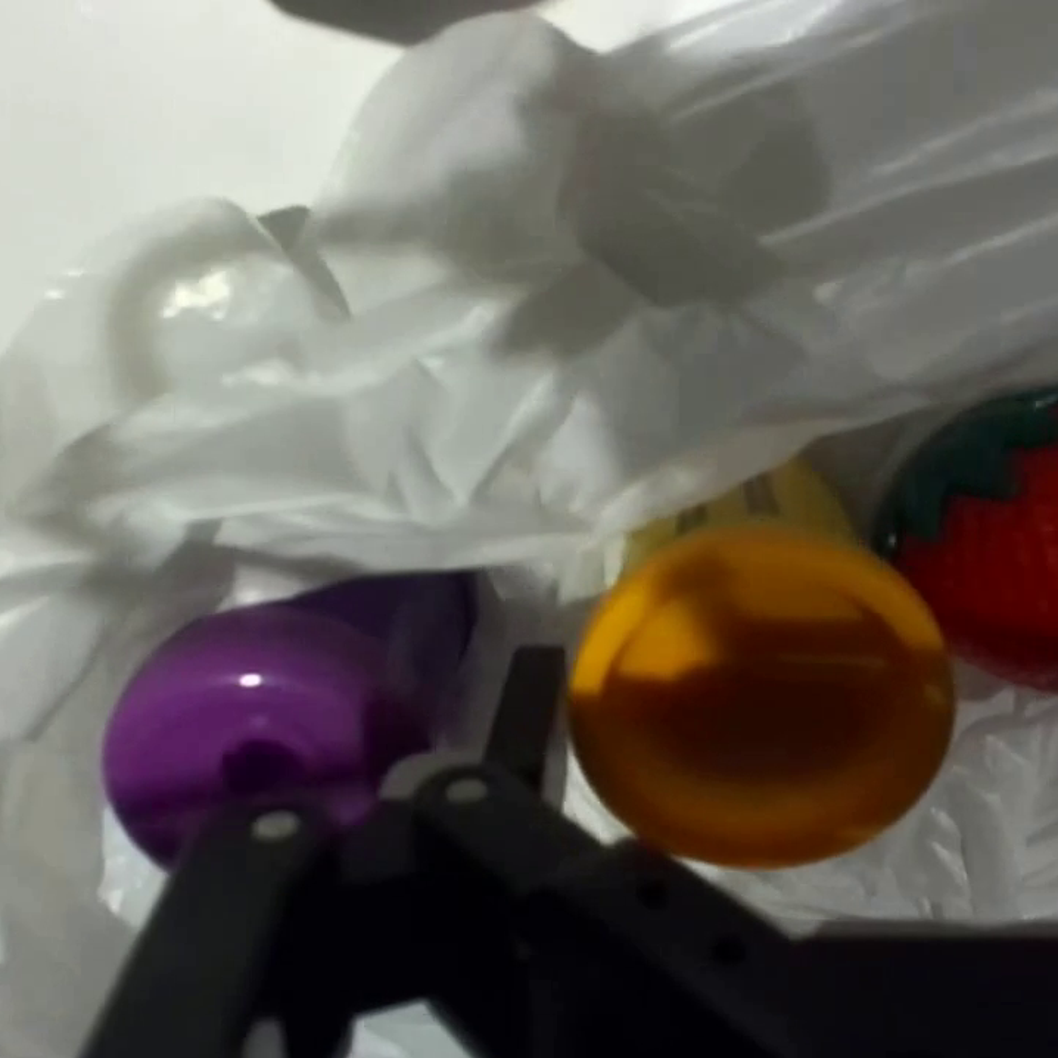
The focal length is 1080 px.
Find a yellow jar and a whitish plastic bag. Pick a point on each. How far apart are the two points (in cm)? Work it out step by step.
Yellow jar: pixel (761, 690), depth ~ 14.4 cm
Whitish plastic bag: pixel (264, 388), depth ~ 12.9 cm
Difference in the image plane ~ 7.2 cm
Depth difference = 14.4 - 12.9 = 1.5 cm
Distance = sqrt(difference in the image plane**2 + depth difference**2) = sqrt(7.2**2 + 1.5**2) = 7.4 cm
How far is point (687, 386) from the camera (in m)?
0.13
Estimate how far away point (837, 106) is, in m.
0.15
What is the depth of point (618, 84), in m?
0.15
